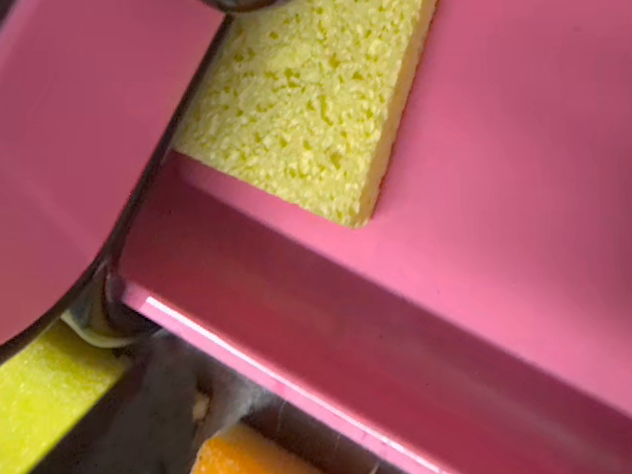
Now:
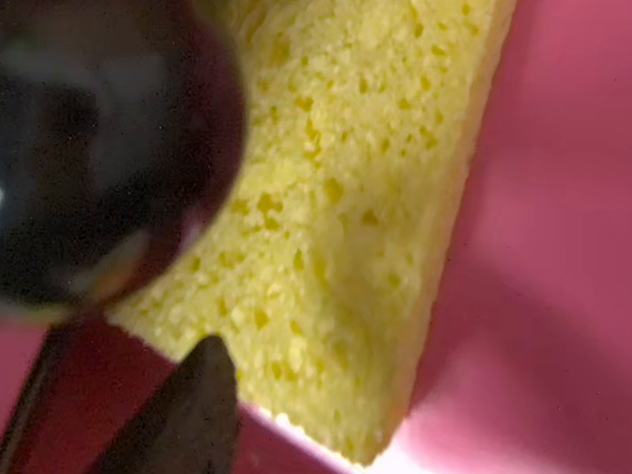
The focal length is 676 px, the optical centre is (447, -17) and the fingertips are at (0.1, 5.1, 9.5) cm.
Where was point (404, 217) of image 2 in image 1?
[378, 75]
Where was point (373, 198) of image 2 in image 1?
[359, 64]
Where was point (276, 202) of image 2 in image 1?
[295, 72]
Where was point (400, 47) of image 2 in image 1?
out of view
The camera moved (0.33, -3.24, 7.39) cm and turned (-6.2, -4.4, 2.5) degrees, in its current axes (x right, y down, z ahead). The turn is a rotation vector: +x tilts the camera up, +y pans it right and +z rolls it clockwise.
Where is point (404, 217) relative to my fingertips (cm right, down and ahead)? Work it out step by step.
Same point in image 1: (378, 75)
Lens distortion: small
Corrected for the turn = (378, 75) rotated by (6.2, 4.4, -2.5) degrees = (433, 3)
Parallax in y = 3 − 217 = -214 px
Pixels from centre = 3 − (-17) = 20 px
Depth = (focal length × move down − pixels from centre × move ahead) ÷ parallax = (676 × (-3.24) − 20 × 7.39) ÷ (-214) = (-2190.24 − 147.8) ÷ (-214) = -2338.04 ÷ (-214) = 10.9 cm
Right of the camera ≈ -0.7 cm
Down from the camera ≈ 3.5 cm
From the fingertips = (right, down, depth) − fingertips = (-0.7, 3.5, 10.9) − (0.1, 5.1, 9.5) = (-0.8, -1.6, 1.4) cm
Between the fingers? no
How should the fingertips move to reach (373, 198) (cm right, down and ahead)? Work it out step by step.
Same point in image 1: (359, 64)
Lens distortion: small
Corrected for the turn = (359, 64) rotated by (6.2, 4.4, -2.5) degrees = (414, -7)
Parallax in y = -7 − 198 = -205 px
Pixels from centre = -7 − (-17) = 10 px
Depth = (focal length × move down − pixels from centre × move ahead) ÷ parallax = (676 × (-3.24) − 10 × 7.39) ÷ (-205) = (-2190.24 − 73.9) ÷ (-205) = -2264.14 ÷ (-205) = 11.0 cm
Right of the camera ≈ -1.2 cm
Down from the camera ≈ 3.3 cm
From the fingertips = (right, down, depth) − fingertips = (-1.2, 3.3, 11.0) − (0.1, 5.1, 9.5) = (-1.3, -1.8, 1.5) cm
Between the fingers? no
